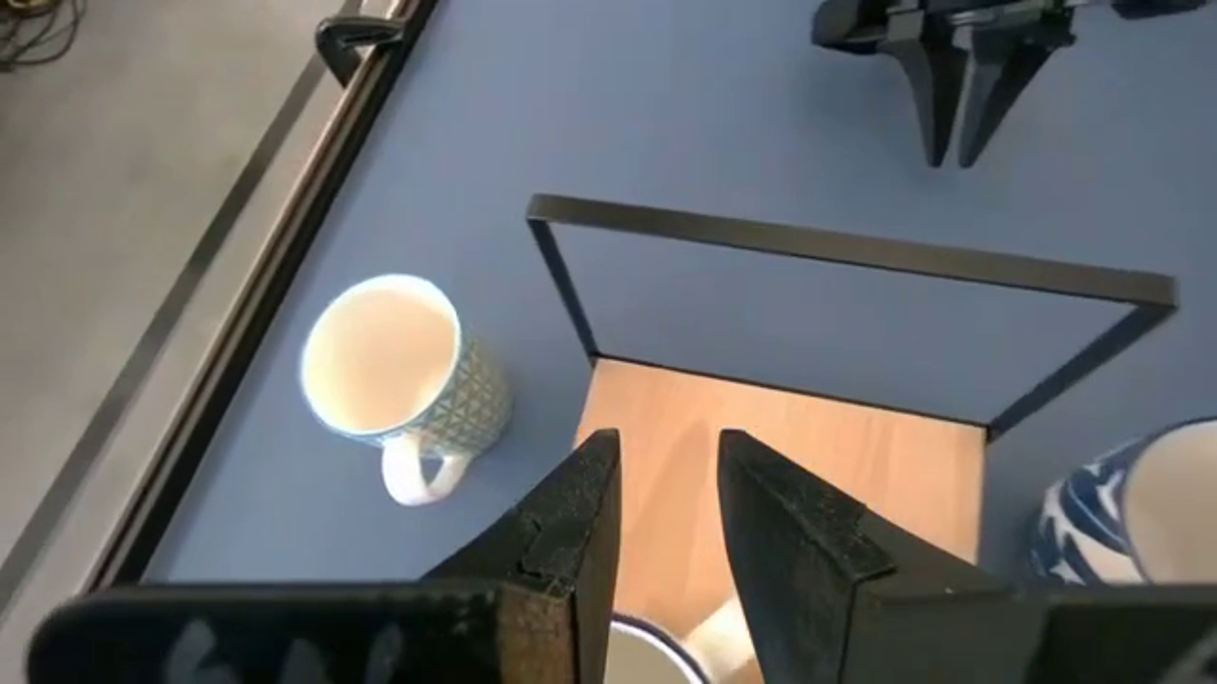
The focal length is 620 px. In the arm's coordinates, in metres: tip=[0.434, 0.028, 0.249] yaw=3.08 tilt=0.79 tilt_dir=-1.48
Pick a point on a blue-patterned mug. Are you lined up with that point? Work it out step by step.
Blue-patterned mug: at (1122, 531)
Spot straight below the gripper: (701, 565)
Gap right in the picture ≈ 0.153 m
Gap up in the picture ≈ 0.003 m
Picture right, in the arm's axes = (cos(yaw), sin(yaw)) = (cos(3.08), sin(3.08)) = (-0.998, 0.062)
Picture up, in the arm's axes = (-sin(yaw), cos(yaw)) = (-0.062, -0.998)
Move = gap right · picture right + gap up · picture up = 0.153 · (-0.998, 0.062) + 0.003 · (-0.062, -0.998) = (-0.153, 0.006) m
Goal = tip + move = (0.434, 0.028) + (-0.153, 0.006) = (0.281, 0.034) m
Length of the move = √((-0.153)² + 0.006²) = 0.153 m
Lined up (within 0.02 m)? 0.153 ≥ 0.02, so no
